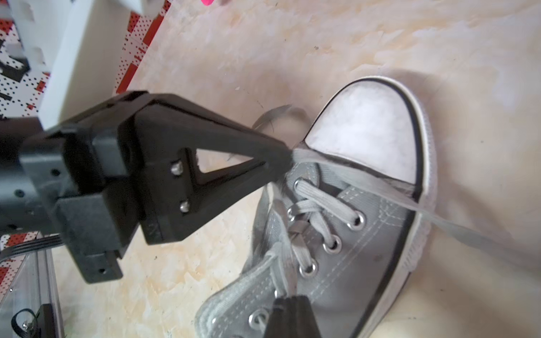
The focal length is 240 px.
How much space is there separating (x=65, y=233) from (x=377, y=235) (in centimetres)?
13.5

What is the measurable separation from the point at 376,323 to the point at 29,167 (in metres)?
0.161

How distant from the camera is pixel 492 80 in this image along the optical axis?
13.3 centimetres

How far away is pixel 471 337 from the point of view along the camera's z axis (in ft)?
0.349

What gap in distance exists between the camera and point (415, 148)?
117 mm

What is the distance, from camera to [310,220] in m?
0.126

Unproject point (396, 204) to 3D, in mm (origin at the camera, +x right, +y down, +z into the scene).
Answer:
(63, 17, 114)

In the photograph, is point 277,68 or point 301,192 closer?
point 301,192

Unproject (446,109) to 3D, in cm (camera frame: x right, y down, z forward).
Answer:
(11.0, -3.4, 14.3)

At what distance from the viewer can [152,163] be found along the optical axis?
12.1 centimetres

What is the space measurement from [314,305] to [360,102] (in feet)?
0.343

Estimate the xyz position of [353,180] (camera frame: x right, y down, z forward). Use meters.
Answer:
(0.043, 0.006, 0.120)

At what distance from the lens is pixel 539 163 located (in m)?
0.110

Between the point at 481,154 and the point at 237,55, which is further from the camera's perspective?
the point at 237,55

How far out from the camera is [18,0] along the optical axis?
10.2 centimetres

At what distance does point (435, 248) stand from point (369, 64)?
13.3 centimetres

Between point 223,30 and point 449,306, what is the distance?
0.364 meters

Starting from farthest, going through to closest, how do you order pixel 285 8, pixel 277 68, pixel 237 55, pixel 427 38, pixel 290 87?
pixel 237 55 > pixel 285 8 > pixel 277 68 > pixel 290 87 > pixel 427 38

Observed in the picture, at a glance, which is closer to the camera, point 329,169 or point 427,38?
point 329,169

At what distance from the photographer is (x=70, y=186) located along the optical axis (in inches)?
3.66

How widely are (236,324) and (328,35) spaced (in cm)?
22.4

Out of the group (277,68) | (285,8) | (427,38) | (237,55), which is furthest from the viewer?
(237,55)

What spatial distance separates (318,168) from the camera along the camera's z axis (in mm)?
136
